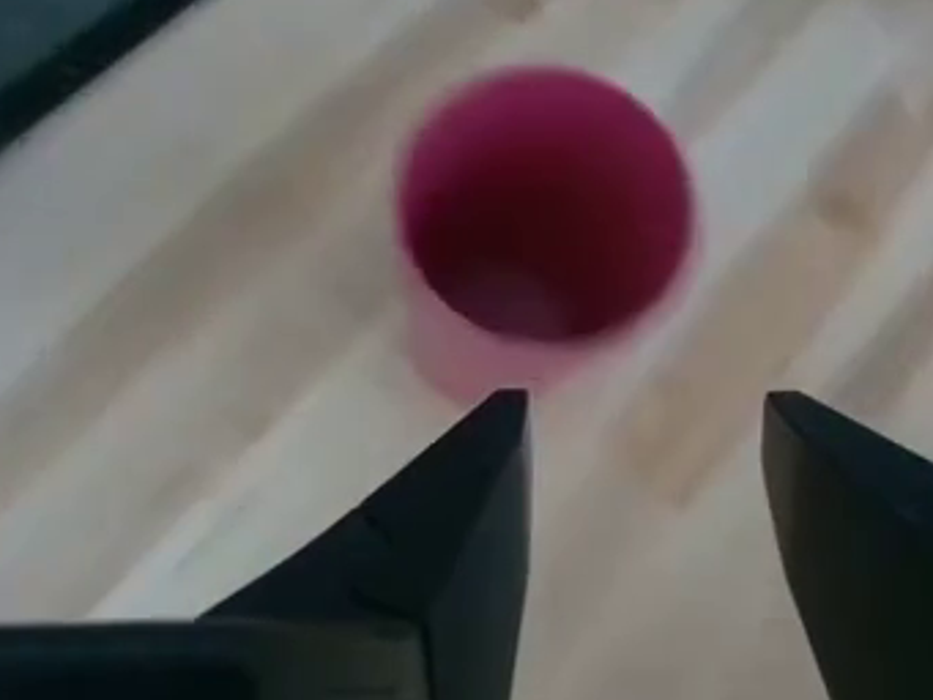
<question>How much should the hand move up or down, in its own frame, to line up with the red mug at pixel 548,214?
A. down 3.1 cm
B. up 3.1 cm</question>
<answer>A</answer>
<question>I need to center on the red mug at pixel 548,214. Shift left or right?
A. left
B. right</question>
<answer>A</answer>
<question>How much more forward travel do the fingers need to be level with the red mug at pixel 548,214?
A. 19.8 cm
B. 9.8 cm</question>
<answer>A</answer>
